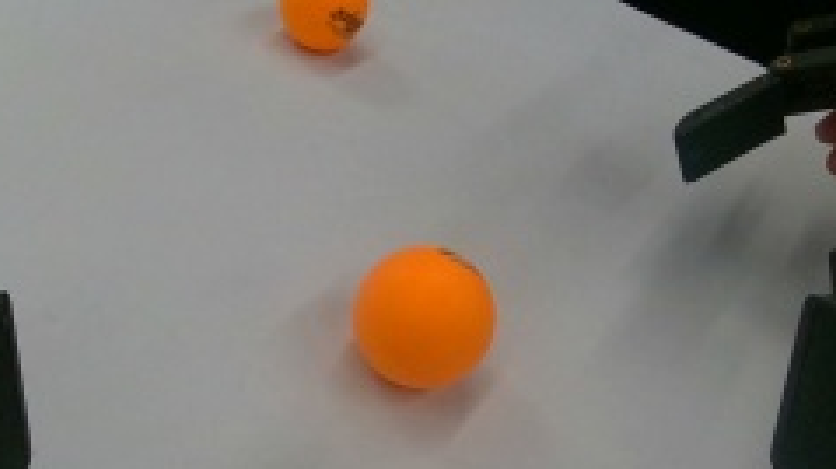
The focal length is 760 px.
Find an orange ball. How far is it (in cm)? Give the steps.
Location: (424, 302)
Endpoints: (374, 367), (475, 266)
Span in pixels = sqrt((475 - 374)**2 + (367 - 266)**2) = 143 px
True span ~ 3.9 cm
Distance from the camera = focal length * true span / span in pixels = 760 * 3.9 / 143 = 20.7 cm
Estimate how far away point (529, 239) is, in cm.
28.4
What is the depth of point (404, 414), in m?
0.22
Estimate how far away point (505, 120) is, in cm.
33.8
